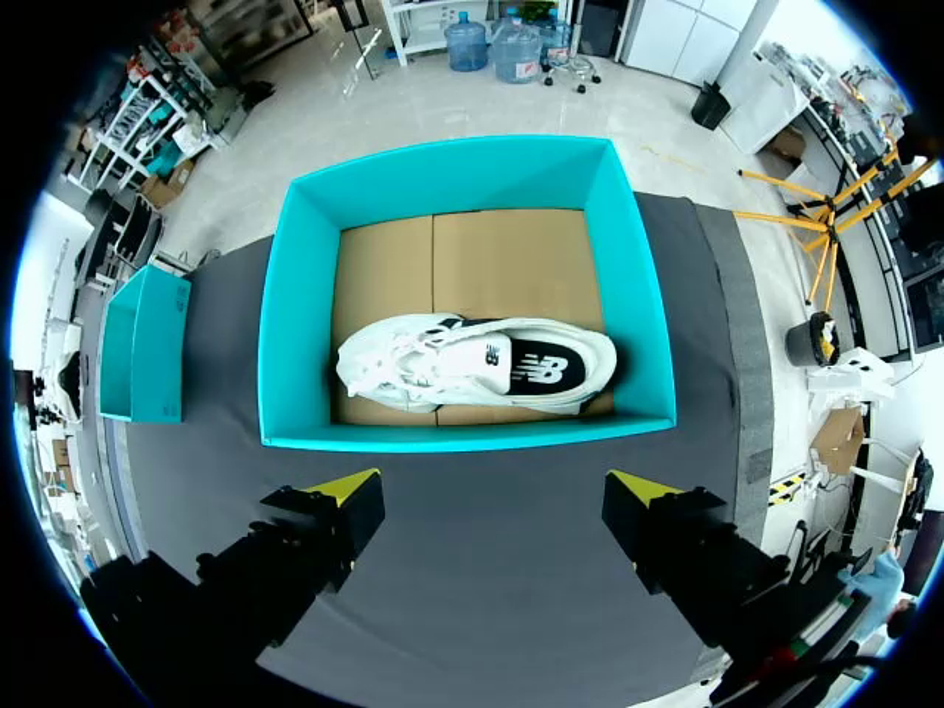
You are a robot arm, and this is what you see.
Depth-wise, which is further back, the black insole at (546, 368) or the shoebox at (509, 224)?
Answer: Of the black insole at (546, 368) and the shoebox at (509, 224), the one sitting further away is the shoebox.
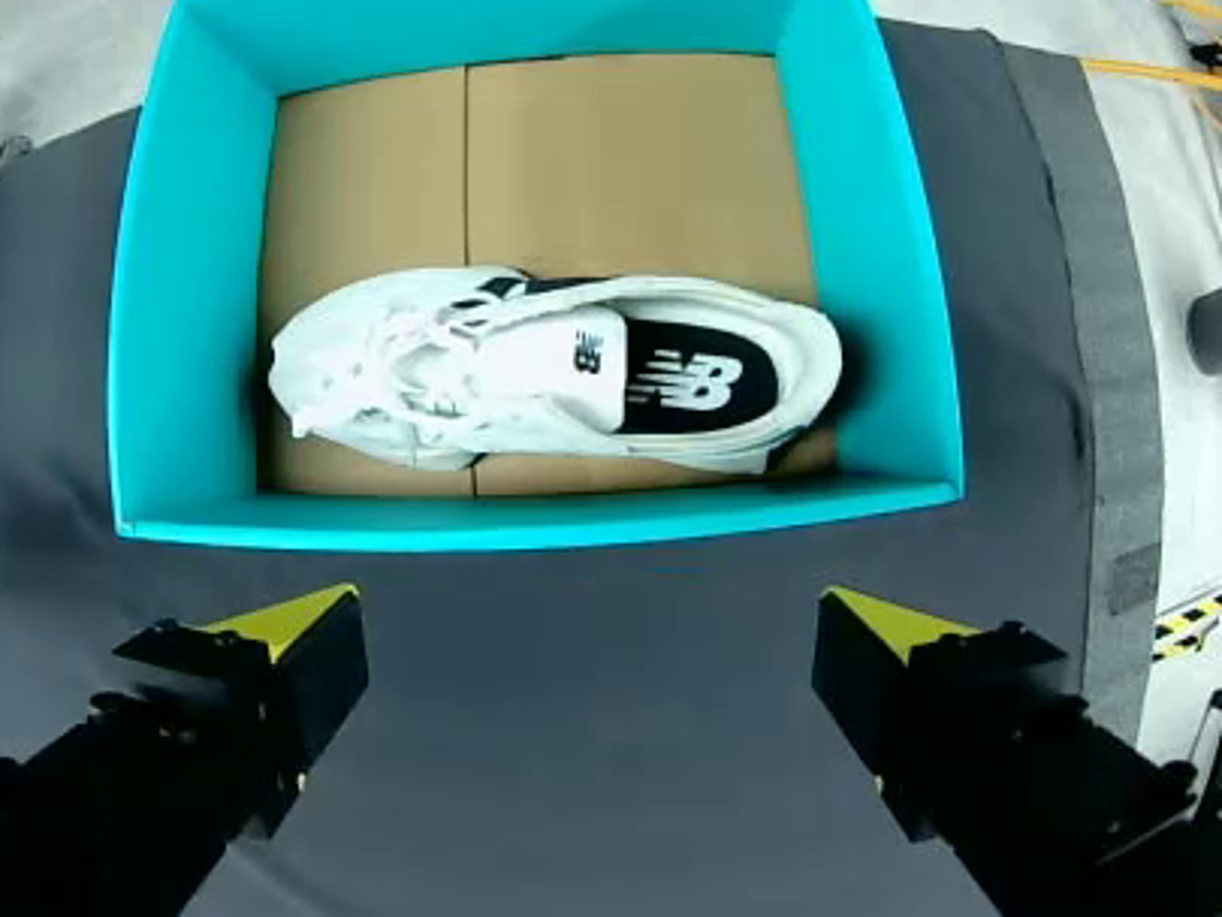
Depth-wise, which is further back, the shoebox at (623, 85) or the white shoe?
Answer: Of the shoebox at (623, 85) and the white shoe, the one sitting further away is the shoebox.
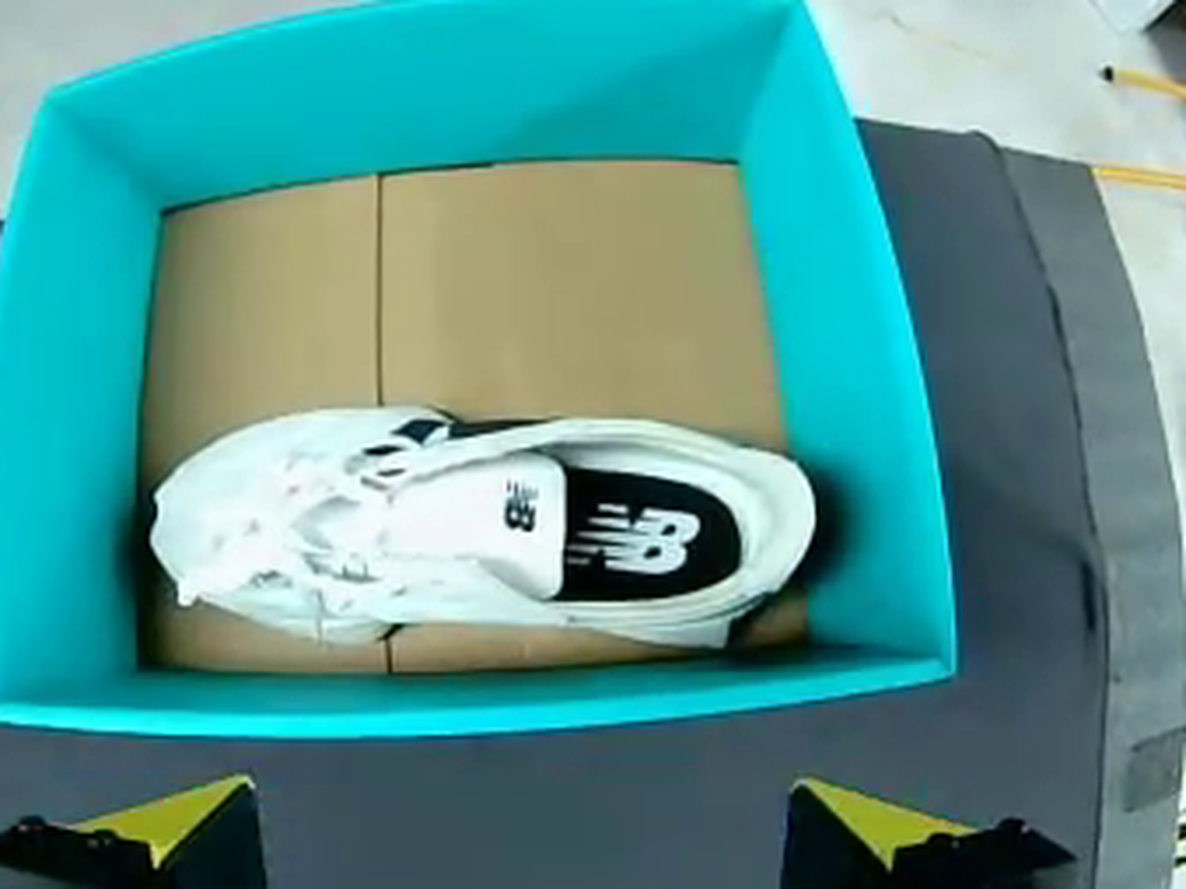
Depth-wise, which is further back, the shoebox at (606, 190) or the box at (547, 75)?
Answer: Of the shoebox at (606, 190) and the box at (547, 75), the one sitting further away is the shoebox.
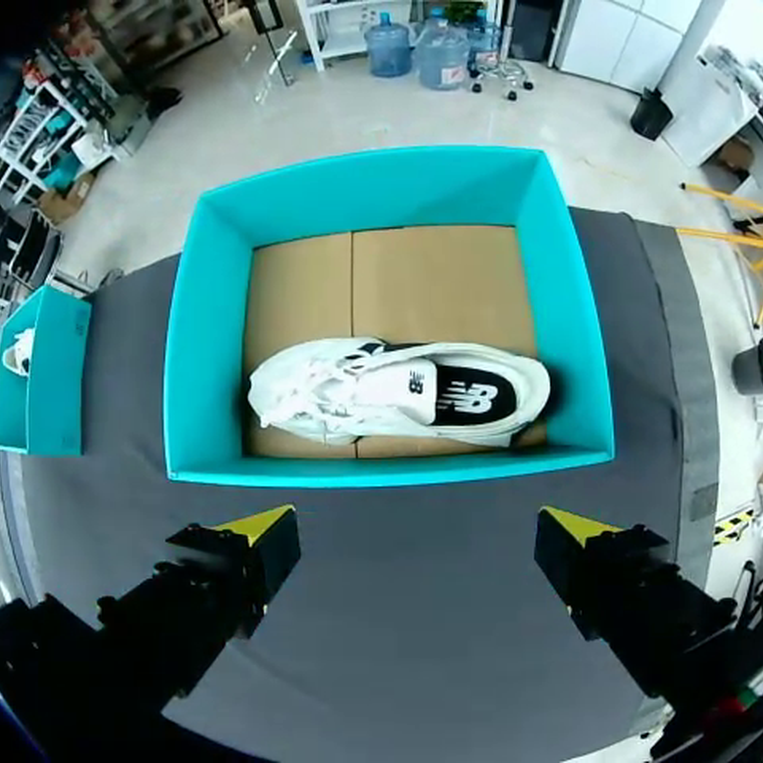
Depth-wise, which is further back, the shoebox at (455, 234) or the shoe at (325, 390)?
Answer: Of the shoebox at (455, 234) and the shoe at (325, 390), the one sitting further away is the shoebox.
